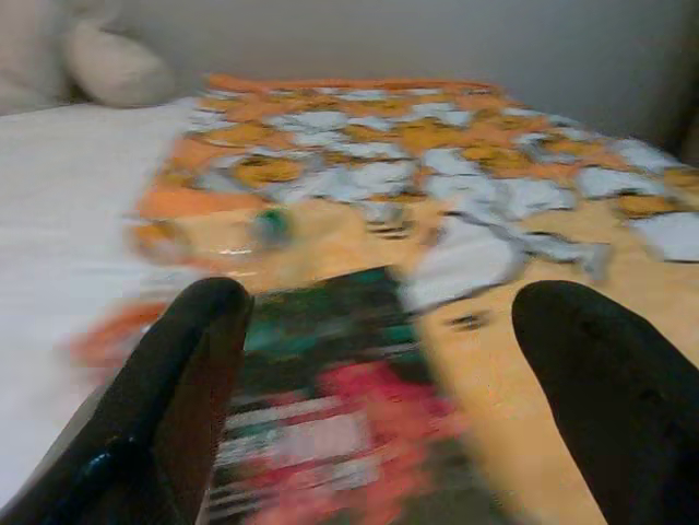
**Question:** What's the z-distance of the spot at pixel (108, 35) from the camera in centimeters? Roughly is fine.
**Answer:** 92

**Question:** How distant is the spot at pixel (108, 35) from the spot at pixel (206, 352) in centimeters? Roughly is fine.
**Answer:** 109

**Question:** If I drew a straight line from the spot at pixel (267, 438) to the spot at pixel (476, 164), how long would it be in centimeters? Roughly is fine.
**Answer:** 53

